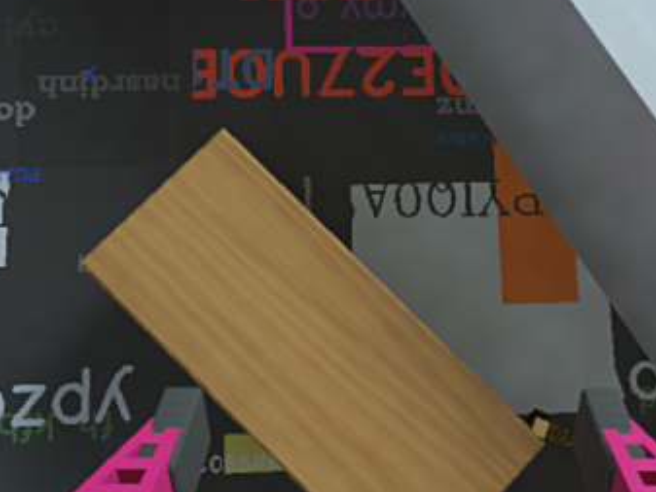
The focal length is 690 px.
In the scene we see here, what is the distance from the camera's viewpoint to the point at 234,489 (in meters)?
0.200

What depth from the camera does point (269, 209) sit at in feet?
0.545

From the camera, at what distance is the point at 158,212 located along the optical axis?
16.7cm

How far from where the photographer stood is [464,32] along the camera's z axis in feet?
0.596

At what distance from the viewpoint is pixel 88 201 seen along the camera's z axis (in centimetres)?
20.9

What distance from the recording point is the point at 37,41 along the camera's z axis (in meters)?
0.214

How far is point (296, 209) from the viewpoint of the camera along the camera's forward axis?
16.6cm

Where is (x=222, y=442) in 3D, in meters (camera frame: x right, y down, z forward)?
(-0.029, 0.055, 0.201)

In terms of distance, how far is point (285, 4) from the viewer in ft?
0.700
